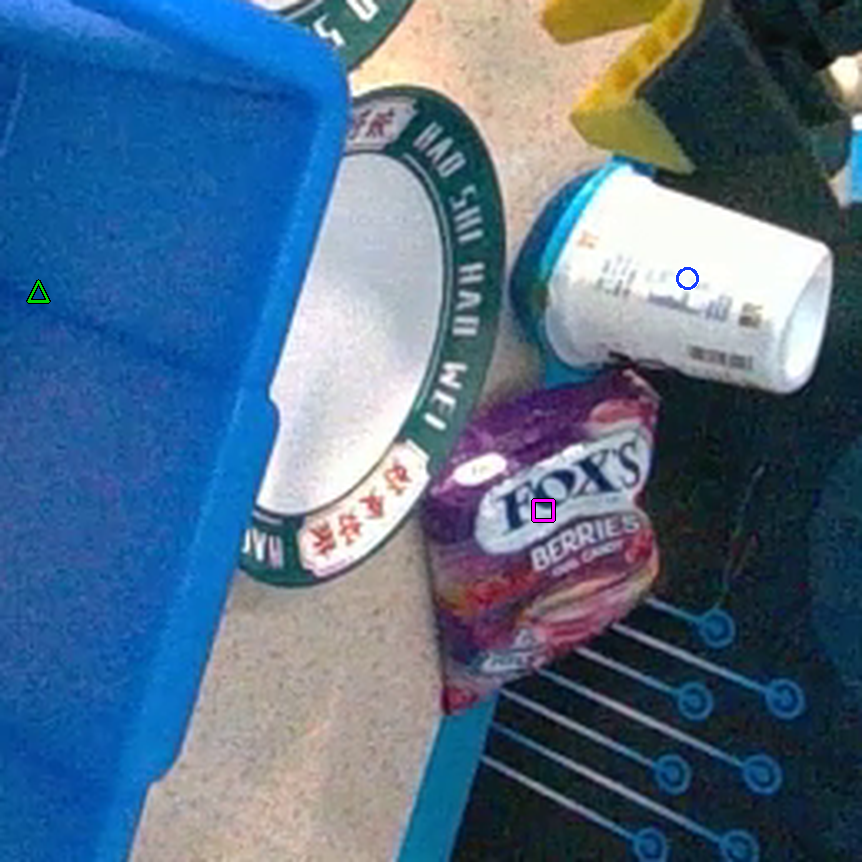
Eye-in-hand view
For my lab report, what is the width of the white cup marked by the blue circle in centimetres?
The breadth of the white cup marked by the blue circle is about 7.5 cm.
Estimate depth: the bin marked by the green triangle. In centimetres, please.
Measured from the camera, the bin marked by the green triangle is 31.4 cm away.
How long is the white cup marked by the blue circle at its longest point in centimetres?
Measured along its longest side, the white cup marked by the blue circle is about 12.4 cm.
